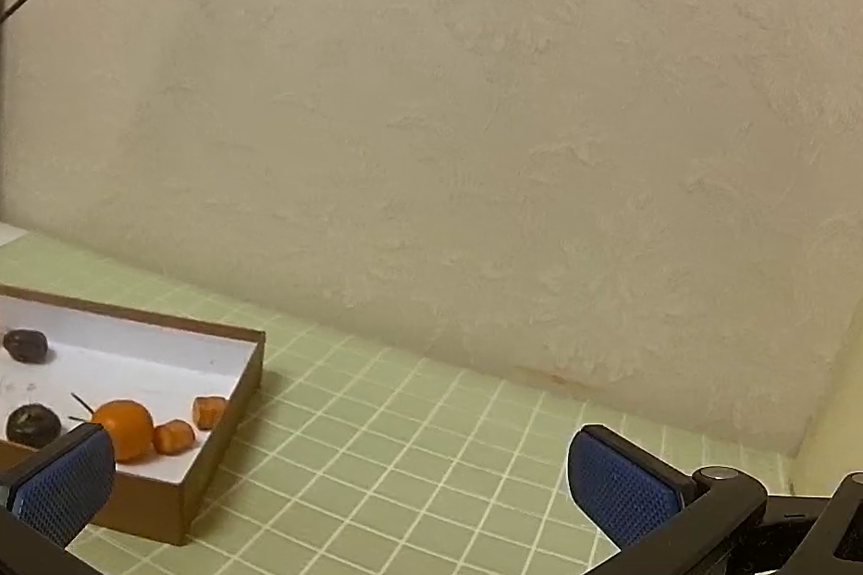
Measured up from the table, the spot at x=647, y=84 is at 27.7 cm.
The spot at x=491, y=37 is 29.2 cm above the table.
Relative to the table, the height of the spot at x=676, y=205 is 18.4 cm.
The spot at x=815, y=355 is 8.9 cm above the table.
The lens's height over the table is 28.9 cm.
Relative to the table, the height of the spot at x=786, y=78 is 31.0 cm.
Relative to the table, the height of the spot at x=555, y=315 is 6.2 cm.
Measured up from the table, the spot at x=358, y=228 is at 9.6 cm.
